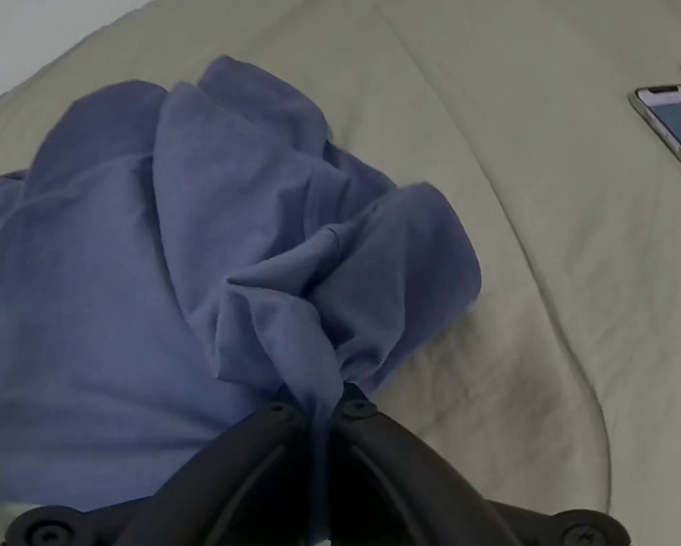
Of pixel (582, 426) and pixel (544, 206), the one farther from the camera is pixel (544, 206).
From where the picture was taken, pixel (490, 206) is about 174 mm away.
For pixel (513, 183) versus pixel (484, 94), closer to the camera is pixel (513, 183).
Relative to the camera, pixel (544, 146) sits at a depth of 185 mm.
In camera coordinates, pixel (442, 417) has a depth of 133 mm.
distance from pixel (544, 206) to pixel (484, 94) is roughly 96 mm
